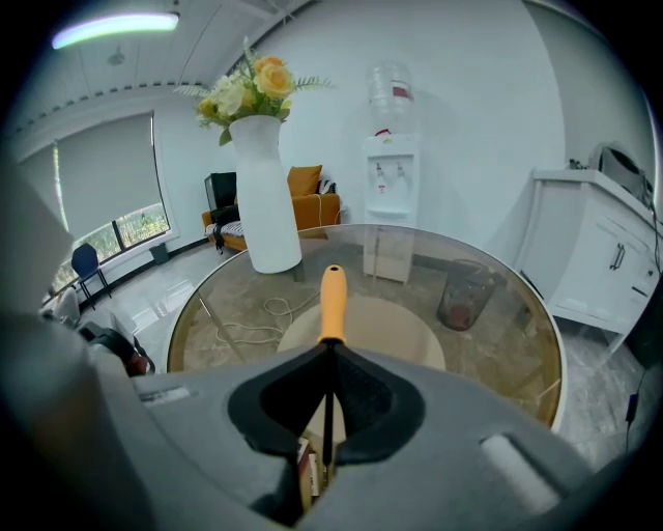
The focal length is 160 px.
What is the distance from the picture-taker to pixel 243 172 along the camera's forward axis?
19.1 centimetres

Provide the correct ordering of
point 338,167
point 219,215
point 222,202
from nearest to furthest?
point 338,167
point 219,215
point 222,202

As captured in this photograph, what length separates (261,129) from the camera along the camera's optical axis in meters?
0.163

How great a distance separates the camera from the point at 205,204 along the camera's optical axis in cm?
225.9

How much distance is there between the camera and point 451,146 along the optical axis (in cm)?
69.2

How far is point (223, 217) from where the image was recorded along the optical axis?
1.402m

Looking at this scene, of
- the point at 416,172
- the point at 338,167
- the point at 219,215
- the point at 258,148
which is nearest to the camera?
the point at 258,148

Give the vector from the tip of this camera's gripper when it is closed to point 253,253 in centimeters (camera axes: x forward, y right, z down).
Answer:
(14.3, -13.0, -7.4)

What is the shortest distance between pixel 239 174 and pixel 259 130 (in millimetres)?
71

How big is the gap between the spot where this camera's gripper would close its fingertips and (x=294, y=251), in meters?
0.188

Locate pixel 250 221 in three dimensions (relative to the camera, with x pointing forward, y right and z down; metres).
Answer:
(0.221, -0.129, -0.069)

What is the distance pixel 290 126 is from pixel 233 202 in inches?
58.34

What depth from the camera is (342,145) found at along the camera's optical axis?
1.072 metres

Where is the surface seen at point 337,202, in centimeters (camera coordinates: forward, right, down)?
(126.4, 3.2, -53.1)

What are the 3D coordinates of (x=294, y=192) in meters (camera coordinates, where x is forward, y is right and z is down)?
(1.285, -0.342, -0.648)

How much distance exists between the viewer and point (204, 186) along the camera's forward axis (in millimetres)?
2139

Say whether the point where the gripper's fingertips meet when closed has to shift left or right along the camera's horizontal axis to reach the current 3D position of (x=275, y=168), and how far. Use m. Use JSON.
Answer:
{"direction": "left", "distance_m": 0.079}

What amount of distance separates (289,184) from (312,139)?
0.460m

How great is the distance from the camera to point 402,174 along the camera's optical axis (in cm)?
70.6

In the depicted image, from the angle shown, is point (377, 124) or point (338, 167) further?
point (338, 167)

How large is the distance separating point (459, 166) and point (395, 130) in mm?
468

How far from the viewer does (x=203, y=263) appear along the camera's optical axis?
1.557 metres

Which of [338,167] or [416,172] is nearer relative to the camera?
[416,172]

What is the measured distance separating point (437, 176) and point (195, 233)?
3468 mm

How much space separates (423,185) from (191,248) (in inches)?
134.99

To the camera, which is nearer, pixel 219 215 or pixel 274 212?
pixel 274 212
